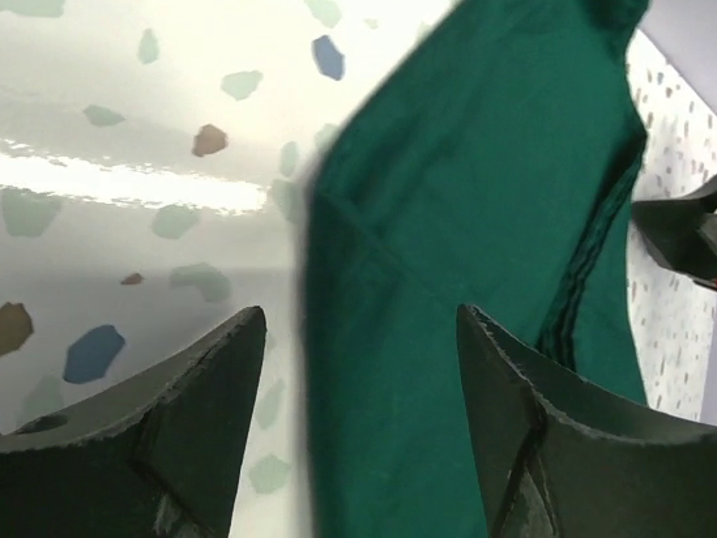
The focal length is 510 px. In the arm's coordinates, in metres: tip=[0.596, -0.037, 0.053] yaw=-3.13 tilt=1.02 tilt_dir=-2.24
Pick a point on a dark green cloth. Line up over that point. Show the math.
Dark green cloth: at (476, 186)
Going straight down, the gripper lands at: (293, 293)
Error right in the picture ≈ 0.103 m
Error up in the picture ≈ 0.034 m
Picture right, in the arm's axes = (cos(yaw), sin(yaw)) = (cos(-3.13), sin(-3.13)) = (-1.000, -0.012)
Picture up, in the arm's axes = (-sin(yaw), cos(yaw)) = (0.012, -1.000)
Move = error right * picture right + error up * picture up = 0.103 * (-1.000, -0.012) + 0.034 * (0.012, -1.000) = (-0.103, -0.035) m
Goal = tip + move = (0.596, -0.037) + (-0.103, -0.035) = (0.493, -0.072) m
Distance to move = sqrt((-0.103)^2 + (-0.035)^2) = 0.109 m
Lined up before the move (within 0.02 m)? 0.109 >= 0.02, so no
